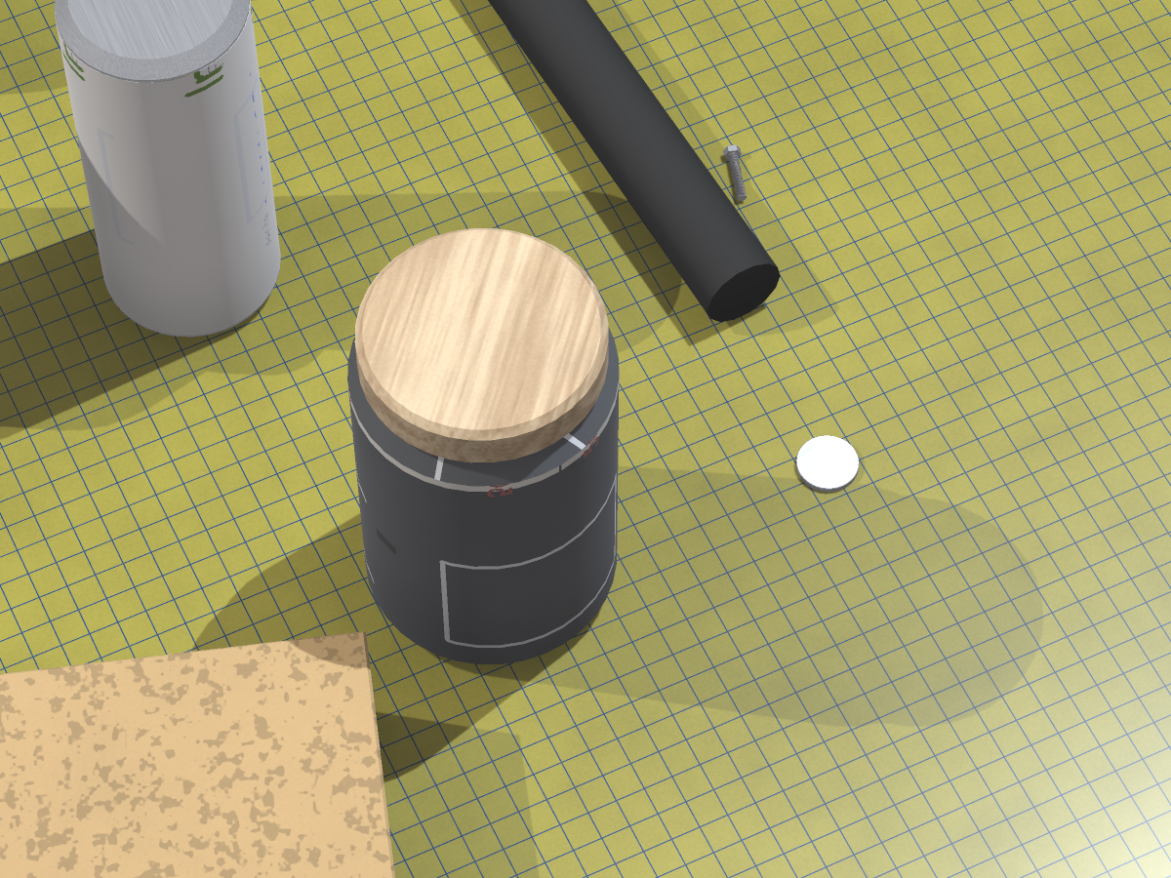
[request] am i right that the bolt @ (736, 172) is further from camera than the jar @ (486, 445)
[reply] Yes
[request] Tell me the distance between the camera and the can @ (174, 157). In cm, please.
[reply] 108.4 cm
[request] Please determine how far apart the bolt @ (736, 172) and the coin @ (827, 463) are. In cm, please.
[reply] 10.6 cm
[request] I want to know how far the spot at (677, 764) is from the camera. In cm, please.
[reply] 109.1 cm
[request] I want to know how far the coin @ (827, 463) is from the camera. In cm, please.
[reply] 113.9 cm
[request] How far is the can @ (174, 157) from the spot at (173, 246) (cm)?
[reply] 4.3 cm
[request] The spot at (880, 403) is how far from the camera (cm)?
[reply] 115.3 cm
